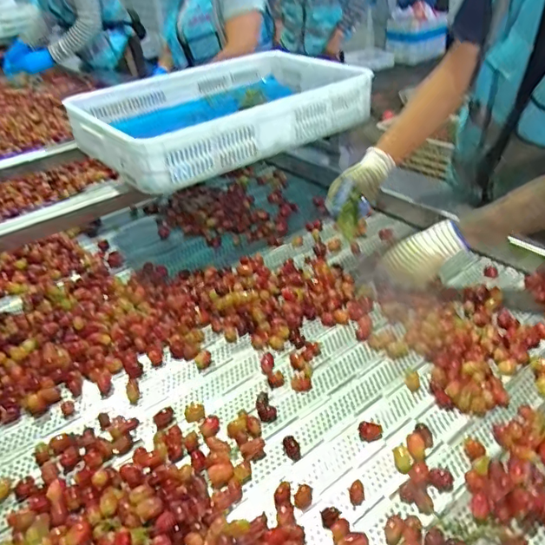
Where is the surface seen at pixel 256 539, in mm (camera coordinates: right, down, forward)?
(-17, 290, 555)

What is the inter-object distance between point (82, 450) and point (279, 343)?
0.323 metres

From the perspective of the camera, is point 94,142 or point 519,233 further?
point 94,142

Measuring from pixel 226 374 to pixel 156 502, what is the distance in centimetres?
23.1

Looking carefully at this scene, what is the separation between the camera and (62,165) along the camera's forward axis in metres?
1.366

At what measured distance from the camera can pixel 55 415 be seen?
72.7 cm

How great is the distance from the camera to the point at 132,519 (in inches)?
22.37

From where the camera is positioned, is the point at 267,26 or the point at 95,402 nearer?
the point at 95,402

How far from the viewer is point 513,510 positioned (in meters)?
0.560

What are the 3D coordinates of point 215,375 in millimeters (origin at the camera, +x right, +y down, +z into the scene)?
(-86, 156, 775)

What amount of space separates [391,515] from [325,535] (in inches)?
3.15

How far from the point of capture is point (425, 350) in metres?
0.778

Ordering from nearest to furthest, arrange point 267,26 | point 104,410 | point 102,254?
point 104,410
point 102,254
point 267,26

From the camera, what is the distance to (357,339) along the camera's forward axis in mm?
822

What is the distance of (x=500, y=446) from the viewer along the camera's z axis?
0.640m

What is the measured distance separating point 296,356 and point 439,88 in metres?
0.572

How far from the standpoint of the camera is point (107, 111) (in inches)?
45.70

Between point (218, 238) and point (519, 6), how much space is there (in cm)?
69.0

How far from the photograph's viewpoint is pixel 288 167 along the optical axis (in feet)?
4.572

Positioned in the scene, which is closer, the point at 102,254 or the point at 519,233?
the point at 519,233

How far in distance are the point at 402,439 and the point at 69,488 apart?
417 mm

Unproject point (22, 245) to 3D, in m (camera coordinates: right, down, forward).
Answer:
(-0.481, -0.053, 0.980)

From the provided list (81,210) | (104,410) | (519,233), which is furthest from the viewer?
(81,210)
